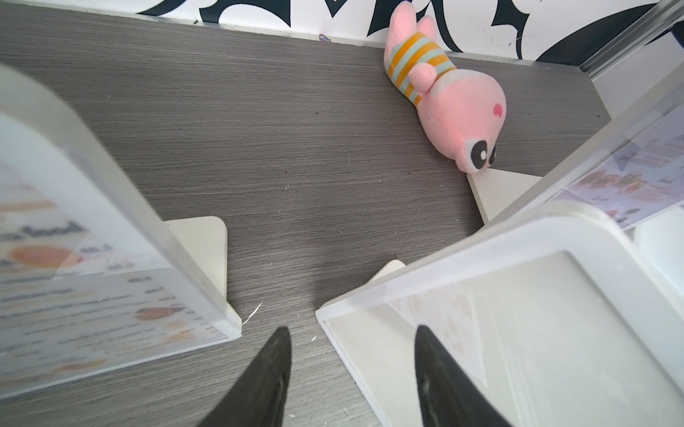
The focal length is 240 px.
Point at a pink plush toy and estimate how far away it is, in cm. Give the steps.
Position in the image: (457, 98)
Edge pixels: (387, 36), (494, 143)
Size in pixels = sqrt((494 - 387)^2 + (143 - 36)^2) = 151 px
Actual size ≈ 18.2 cm
Distance = focal length * actual size / size in pixels = 240 * 18.2 / 151 = 28.9 cm
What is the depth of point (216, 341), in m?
0.194
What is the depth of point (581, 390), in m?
0.082
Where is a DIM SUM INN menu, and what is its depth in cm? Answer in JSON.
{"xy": [91, 313], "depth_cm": 10.4}
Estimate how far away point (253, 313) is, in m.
0.217
